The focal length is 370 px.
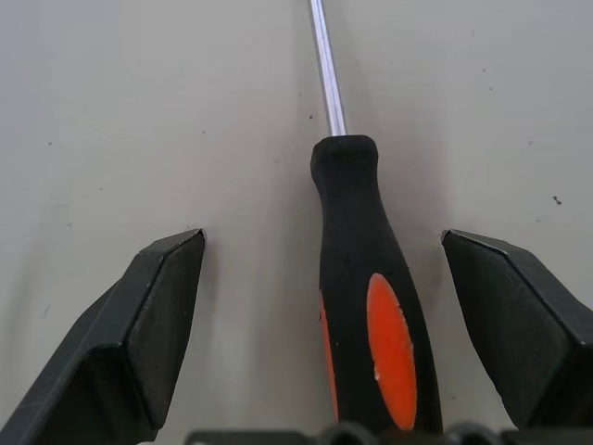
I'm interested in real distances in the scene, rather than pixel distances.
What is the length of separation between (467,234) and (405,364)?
38 millimetres

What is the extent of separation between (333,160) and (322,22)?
61mm

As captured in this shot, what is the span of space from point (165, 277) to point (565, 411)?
0.244 feet

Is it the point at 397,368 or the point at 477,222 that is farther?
the point at 477,222

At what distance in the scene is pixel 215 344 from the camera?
0.321 ft

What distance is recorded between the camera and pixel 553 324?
60mm

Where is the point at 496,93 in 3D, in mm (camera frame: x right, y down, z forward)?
(67, -44, 122)

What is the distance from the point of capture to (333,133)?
0.115 m

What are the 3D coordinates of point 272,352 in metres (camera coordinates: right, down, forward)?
(-0.006, 0.034, 0.097)

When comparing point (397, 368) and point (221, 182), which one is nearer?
point (397, 368)

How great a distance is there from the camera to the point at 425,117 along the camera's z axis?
0.119m

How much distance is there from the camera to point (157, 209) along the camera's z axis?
4.32 inches

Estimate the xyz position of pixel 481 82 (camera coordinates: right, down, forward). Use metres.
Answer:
(0.063, -0.048, 0.123)

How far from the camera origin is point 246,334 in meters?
0.098

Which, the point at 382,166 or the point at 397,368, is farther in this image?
the point at 382,166

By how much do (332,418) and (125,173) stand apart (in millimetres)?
92

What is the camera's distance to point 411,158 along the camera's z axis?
0.114 meters

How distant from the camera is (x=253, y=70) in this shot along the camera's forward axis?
124 mm

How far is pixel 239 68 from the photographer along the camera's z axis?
12.4 centimetres

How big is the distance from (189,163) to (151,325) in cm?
6.2

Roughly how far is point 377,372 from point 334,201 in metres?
0.043
